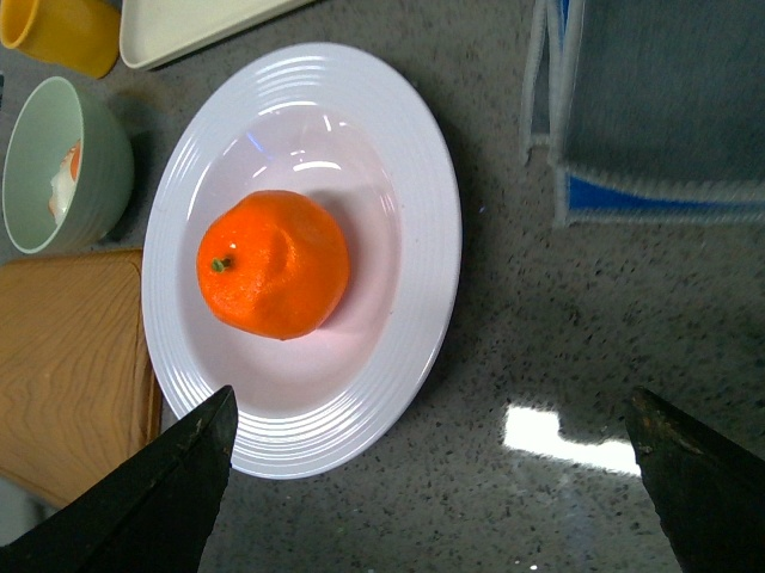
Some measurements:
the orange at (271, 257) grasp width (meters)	0.071
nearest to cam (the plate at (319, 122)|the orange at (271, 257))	orange
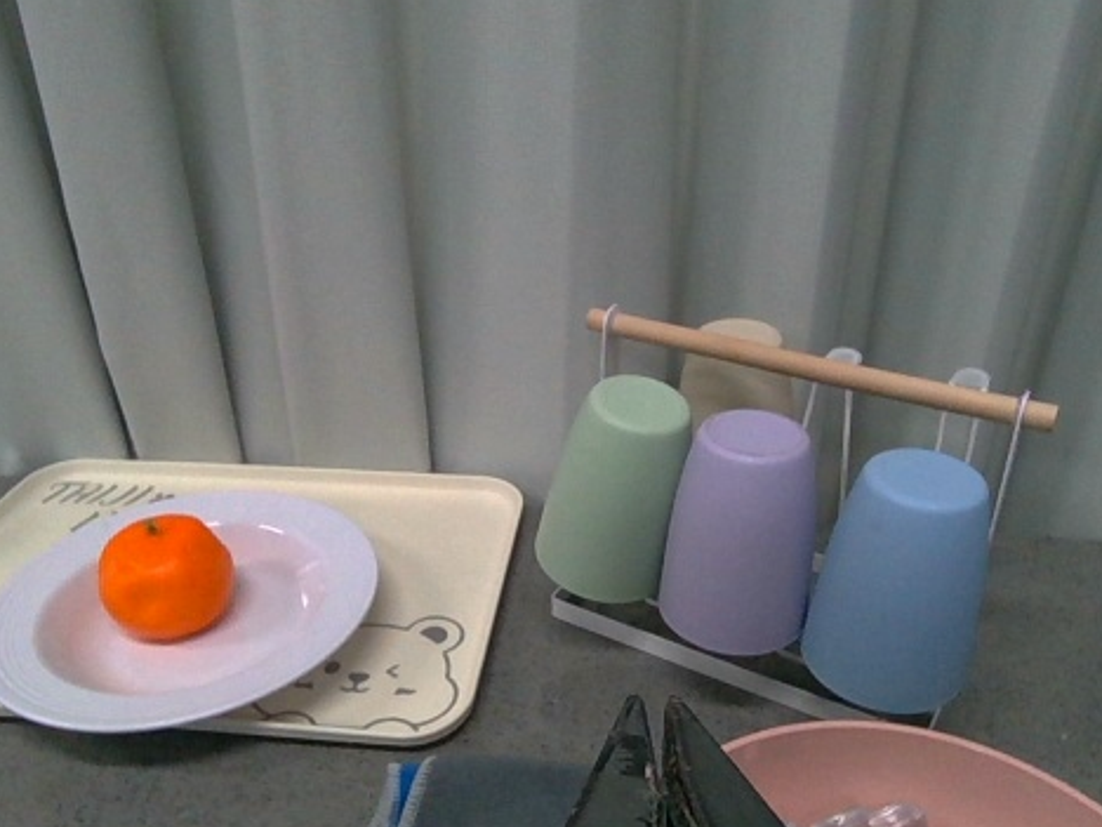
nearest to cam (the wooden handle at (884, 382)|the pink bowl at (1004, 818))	pink bowl
